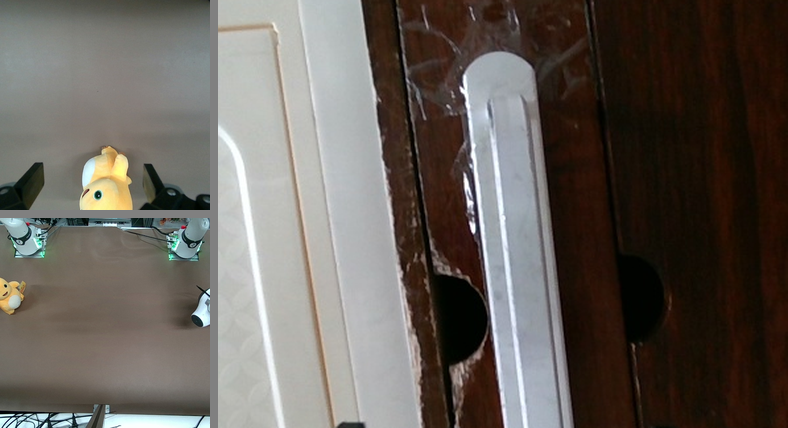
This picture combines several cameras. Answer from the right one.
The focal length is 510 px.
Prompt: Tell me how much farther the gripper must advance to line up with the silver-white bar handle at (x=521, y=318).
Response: The remaining forward travel before the fingers are even with the silver-white bar handle at (x=521, y=318) is 1.9 in.

